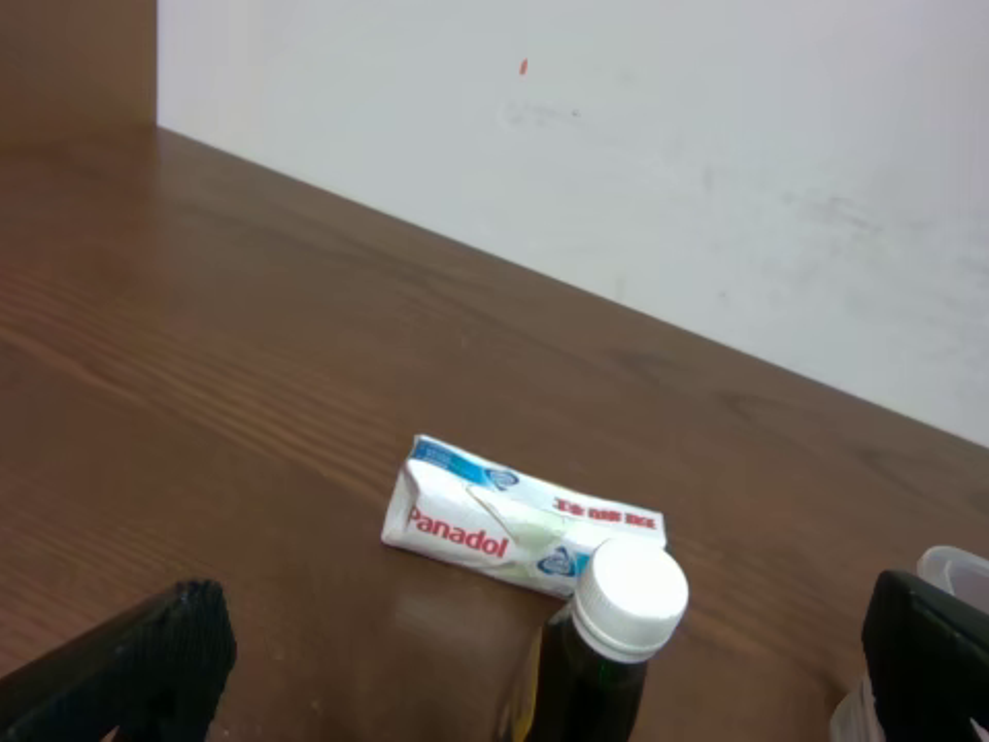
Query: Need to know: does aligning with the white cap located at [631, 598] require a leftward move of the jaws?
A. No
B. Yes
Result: A.
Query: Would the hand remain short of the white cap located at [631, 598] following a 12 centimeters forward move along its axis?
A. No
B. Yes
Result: A.
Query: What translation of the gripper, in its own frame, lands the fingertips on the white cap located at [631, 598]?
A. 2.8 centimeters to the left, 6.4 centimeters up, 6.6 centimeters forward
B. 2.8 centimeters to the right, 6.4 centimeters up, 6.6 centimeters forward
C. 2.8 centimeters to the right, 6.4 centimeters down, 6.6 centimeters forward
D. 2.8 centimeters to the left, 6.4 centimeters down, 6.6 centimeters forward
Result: C.
